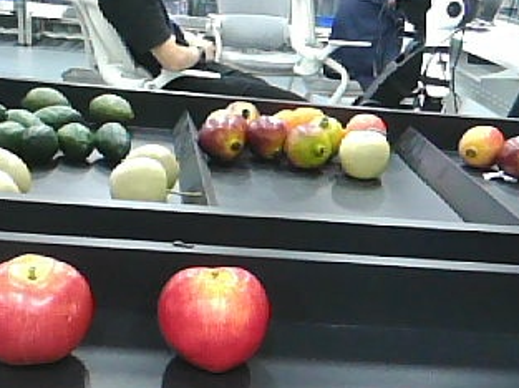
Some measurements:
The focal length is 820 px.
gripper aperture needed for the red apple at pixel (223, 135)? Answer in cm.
I'd estimate 7.9 cm.
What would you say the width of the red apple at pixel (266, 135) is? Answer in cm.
7.0 cm wide.
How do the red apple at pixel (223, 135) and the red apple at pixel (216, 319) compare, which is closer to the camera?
The red apple at pixel (216, 319) is nearer.
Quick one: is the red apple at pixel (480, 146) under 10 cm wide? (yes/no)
yes
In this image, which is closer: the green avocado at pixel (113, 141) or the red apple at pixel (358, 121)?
Pretty sure it's the green avocado.
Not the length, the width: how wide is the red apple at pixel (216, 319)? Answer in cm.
9.7 cm or so.
